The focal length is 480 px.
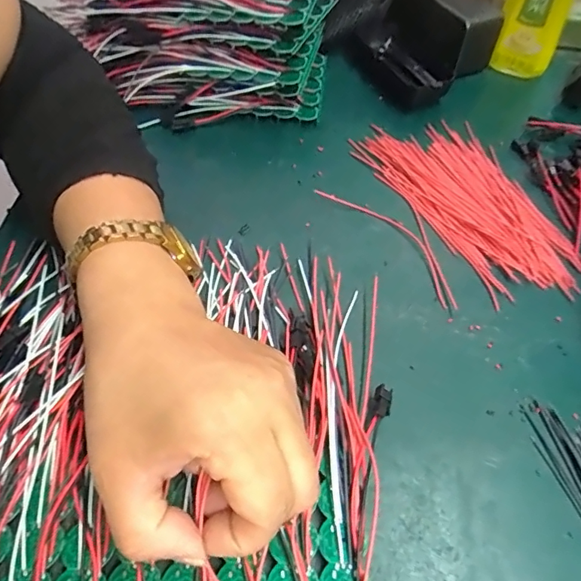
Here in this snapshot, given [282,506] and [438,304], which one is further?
[438,304]

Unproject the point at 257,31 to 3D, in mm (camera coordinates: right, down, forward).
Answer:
(-25, -198, 380)

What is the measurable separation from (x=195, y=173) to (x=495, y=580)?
33.7 centimetres

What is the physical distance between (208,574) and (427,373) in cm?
15.2

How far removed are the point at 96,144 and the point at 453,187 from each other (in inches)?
9.82

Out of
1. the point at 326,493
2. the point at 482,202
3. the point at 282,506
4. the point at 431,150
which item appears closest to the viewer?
the point at 282,506

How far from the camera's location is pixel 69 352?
255mm

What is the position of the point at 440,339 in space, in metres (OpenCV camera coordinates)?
(0.089, 0.030, 0.280)

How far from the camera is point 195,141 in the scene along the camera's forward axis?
1.342 ft

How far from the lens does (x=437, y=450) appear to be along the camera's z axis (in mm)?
236

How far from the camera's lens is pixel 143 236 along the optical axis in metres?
0.23

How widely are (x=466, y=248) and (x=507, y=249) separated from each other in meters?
0.03

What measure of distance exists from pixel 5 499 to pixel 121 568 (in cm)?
6.2

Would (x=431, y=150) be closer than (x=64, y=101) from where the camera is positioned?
No

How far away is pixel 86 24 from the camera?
408mm

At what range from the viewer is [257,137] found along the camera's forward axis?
1.348ft

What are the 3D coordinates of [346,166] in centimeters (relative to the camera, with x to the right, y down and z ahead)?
(4.5, -9.8, 38.5)

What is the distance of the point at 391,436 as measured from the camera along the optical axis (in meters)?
0.24

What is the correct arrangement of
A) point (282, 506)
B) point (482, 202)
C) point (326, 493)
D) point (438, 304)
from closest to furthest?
1. point (282, 506)
2. point (326, 493)
3. point (438, 304)
4. point (482, 202)

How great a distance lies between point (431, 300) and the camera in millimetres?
299

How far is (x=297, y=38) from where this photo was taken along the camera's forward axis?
0.39 metres

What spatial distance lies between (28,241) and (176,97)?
0.18 m

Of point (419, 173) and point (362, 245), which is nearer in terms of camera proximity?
point (362, 245)
